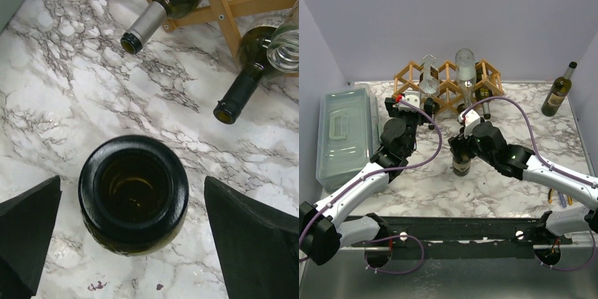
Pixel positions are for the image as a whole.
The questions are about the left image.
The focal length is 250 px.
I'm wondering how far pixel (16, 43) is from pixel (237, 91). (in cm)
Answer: Around 35.4 centimetres
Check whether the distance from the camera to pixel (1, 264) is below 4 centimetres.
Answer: No
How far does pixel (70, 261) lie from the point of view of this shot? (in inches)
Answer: Around 12.7 inches
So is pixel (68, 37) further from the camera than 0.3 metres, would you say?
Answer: Yes
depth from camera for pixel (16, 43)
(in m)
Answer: Around 0.392 metres
